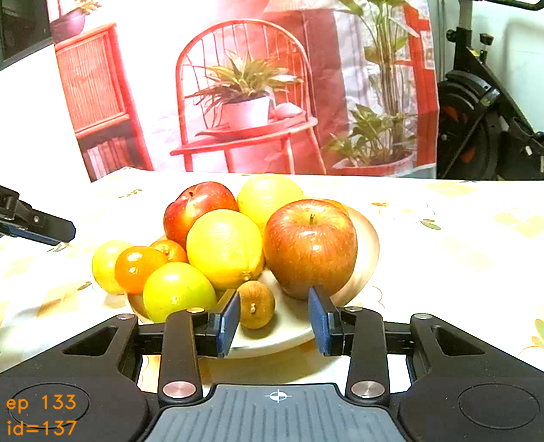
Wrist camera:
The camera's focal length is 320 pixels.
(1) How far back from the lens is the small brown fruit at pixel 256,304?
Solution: 0.184 m
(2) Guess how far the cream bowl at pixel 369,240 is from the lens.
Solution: 0.229 m
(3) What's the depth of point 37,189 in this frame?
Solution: 1.091 m
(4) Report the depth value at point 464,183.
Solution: 0.341 m
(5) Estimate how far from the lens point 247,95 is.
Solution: 0.888 m
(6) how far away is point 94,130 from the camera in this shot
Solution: 0.805 m
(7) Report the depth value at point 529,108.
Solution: 0.914 m
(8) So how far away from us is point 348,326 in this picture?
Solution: 0.096 m
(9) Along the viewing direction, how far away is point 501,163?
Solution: 0.938 m
